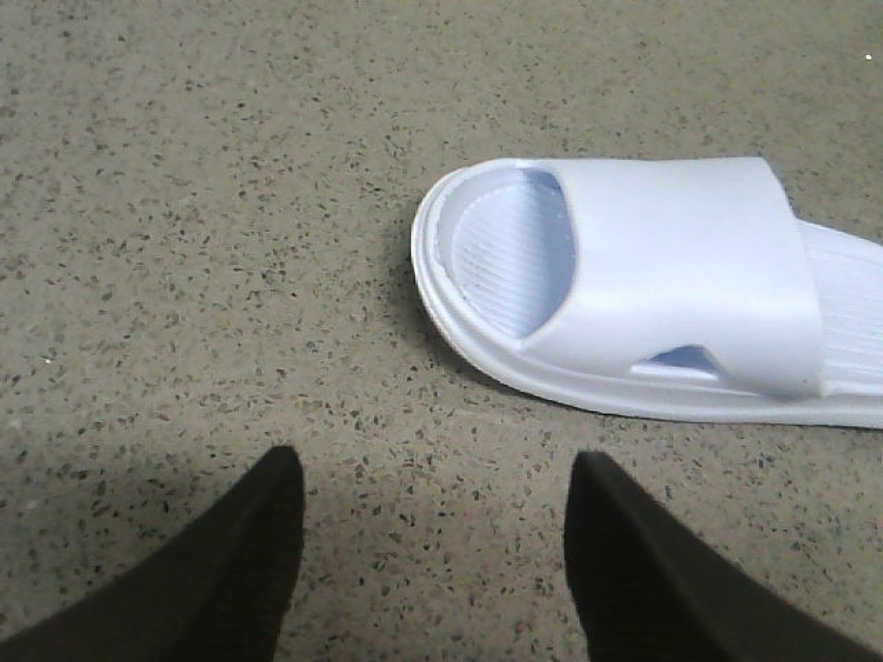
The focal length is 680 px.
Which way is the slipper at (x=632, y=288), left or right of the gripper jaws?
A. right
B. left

A

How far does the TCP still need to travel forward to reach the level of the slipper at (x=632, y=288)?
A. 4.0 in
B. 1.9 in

A

